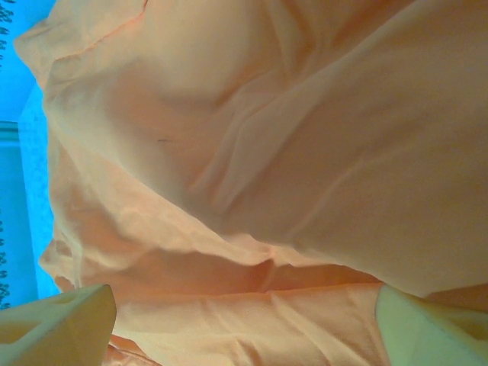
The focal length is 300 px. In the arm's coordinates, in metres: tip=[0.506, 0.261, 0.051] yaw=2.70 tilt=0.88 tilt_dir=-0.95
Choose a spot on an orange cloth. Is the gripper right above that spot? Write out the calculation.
Orange cloth: pixel (314, 127)
Spot straight below the gripper: (317, 269)
Error right in the image ~ 0.005 m
Error up in the image ~ 0.055 m
Image right, in the arm's axes = (cos(yaw), sin(yaw)) = (cos(2.70), sin(2.70)) = (-0.904, 0.427)
Image up, in the arm's axes = (-sin(yaw), cos(yaw)) = (-0.427, -0.904)
Move = error right * image right + error up * image up = 0.005 * (-0.904, 0.427) + 0.055 * (-0.427, -0.904) = (-0.028, -0.048) m
Target = tip + move = (0.506, 0.261) + (-0.028, -0.048) = (0.478, 0.213) m
Distance to move = sqrt((-0.028)**2 + (-0.048)**2) = 0.056 m
Lined up (within 0.02 m)? 0.056 >= 0.02, so no
